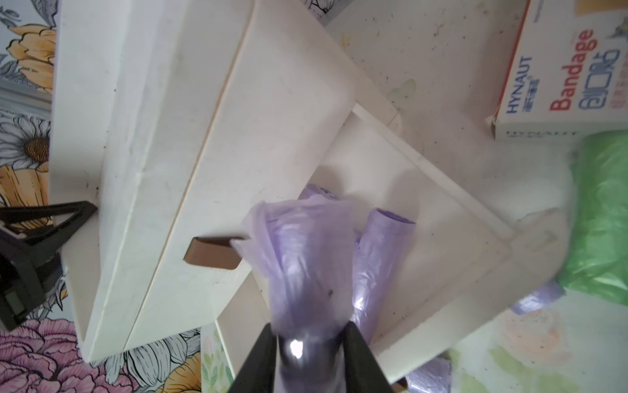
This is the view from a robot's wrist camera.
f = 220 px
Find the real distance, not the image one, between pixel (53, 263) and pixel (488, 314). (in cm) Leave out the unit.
33.6
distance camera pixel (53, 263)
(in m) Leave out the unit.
0.205
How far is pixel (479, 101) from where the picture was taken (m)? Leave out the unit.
0.221
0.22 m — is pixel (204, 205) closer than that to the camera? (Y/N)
Y
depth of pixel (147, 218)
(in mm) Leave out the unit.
110
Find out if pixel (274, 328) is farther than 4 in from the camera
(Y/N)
N
